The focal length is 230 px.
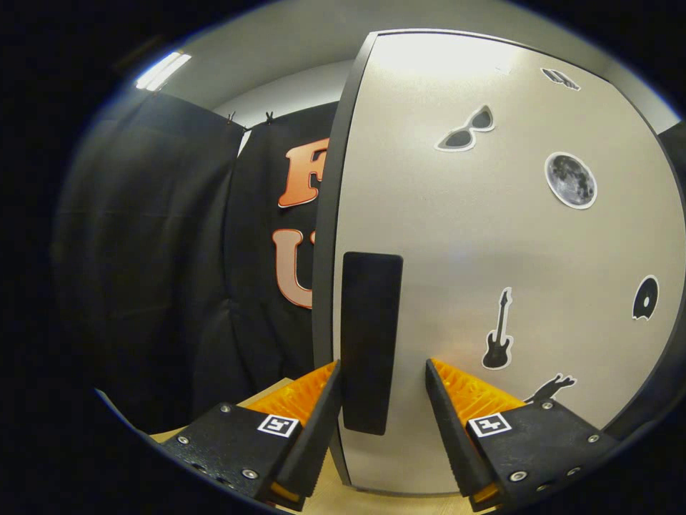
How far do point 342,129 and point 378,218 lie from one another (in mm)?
97

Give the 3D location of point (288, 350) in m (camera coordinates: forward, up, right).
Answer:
(0.849, -0.413, -0.231)

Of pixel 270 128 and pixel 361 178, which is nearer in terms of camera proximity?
pixel 361 178

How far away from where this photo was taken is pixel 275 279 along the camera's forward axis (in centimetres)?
85.5

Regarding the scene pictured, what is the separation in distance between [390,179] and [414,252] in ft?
0.195

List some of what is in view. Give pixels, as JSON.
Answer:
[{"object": "shoe cabinet door", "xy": [494, 271]}]

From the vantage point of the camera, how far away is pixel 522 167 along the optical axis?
0.109 meters

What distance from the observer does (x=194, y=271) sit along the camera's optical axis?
0.855 m

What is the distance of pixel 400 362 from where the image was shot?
13.9 centimetres

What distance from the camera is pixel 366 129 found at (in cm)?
15.9

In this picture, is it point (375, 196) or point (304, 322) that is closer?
point (375, 196)

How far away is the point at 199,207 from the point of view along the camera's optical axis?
0.865 m

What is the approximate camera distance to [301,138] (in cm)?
82.7

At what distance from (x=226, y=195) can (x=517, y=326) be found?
1139 mm

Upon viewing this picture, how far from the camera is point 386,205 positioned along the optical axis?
15.0cm

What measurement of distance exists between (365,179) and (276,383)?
1052mm

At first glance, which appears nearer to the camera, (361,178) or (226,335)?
(361,178)

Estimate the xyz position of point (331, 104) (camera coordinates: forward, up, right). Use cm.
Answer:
(78.2, 73.3, -8.7)
